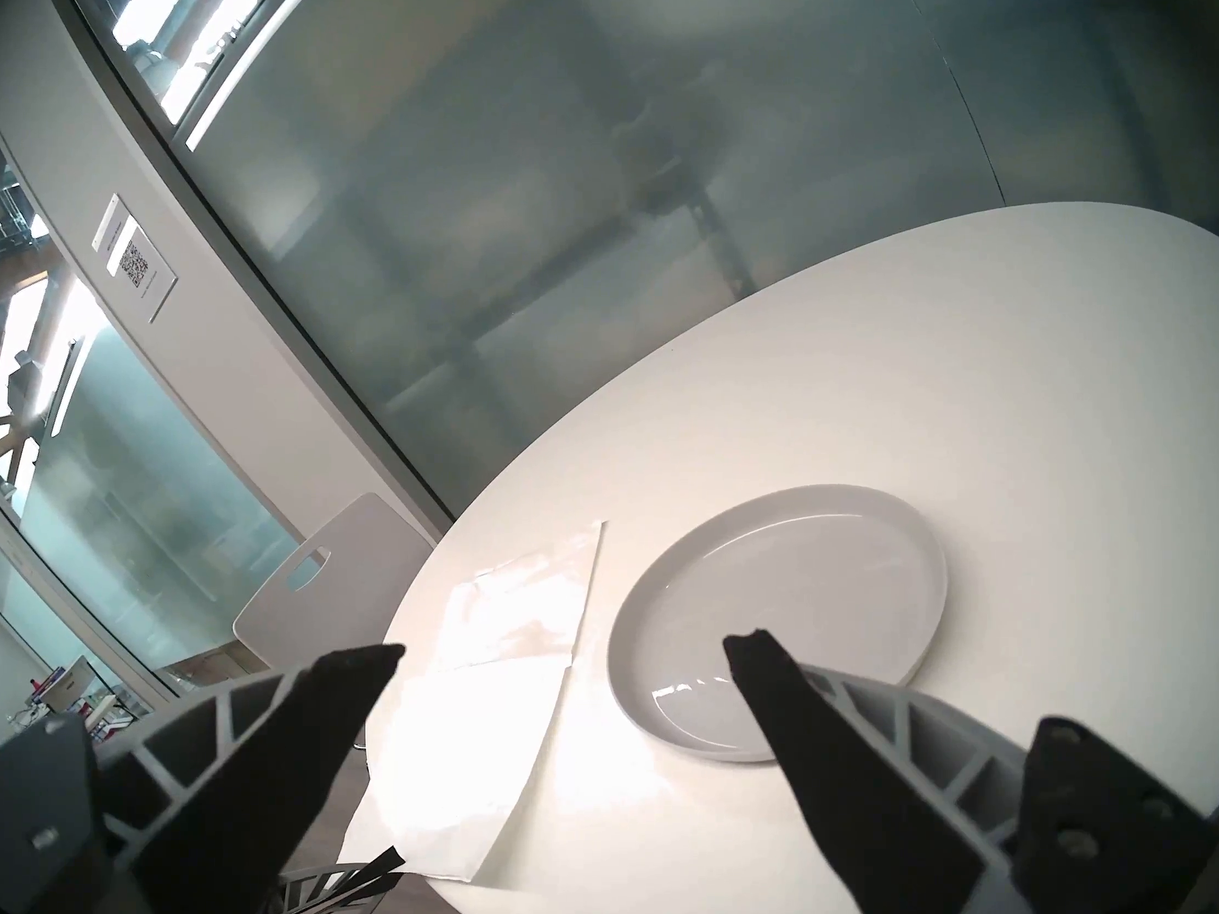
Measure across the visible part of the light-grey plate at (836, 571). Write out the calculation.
Real size ≈ 18.1 cm
Edge pixels: (622, 707), (930, 529)
Size in pixels = √((930 − 622)² + (707 − 529)²) = 356 px
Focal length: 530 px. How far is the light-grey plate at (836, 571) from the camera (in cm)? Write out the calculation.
Distance from the camera = focal length × real size / size in pixels = 530 × 18.1 / 356 = 26.9 cm
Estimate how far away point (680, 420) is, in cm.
58.8
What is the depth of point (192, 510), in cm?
198.3
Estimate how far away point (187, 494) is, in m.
1.926
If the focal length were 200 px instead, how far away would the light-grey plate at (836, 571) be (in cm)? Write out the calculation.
Distance from the camera = focal length × real size / size in pixels = 200 × 18.1 / 356 = 10.2 cm
